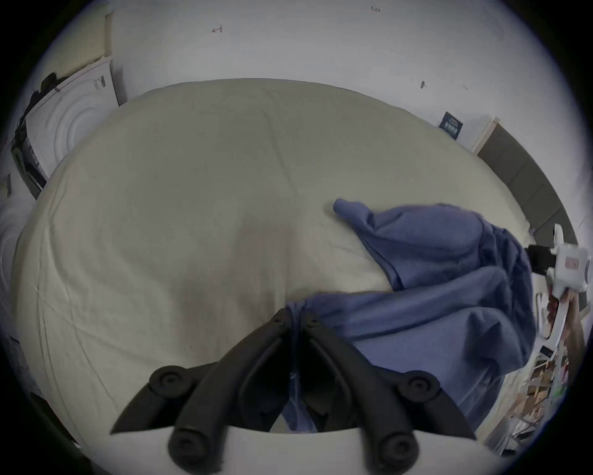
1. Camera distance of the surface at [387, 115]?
15.7 in
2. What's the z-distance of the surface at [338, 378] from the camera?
2.0 in
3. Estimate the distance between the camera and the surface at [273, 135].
7.9 in
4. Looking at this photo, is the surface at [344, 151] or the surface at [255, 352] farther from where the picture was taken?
The surface at [344, 151]
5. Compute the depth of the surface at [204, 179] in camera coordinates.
5.7 in
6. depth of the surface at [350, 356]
2.4 in
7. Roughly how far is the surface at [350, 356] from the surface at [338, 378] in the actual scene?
0.5 in
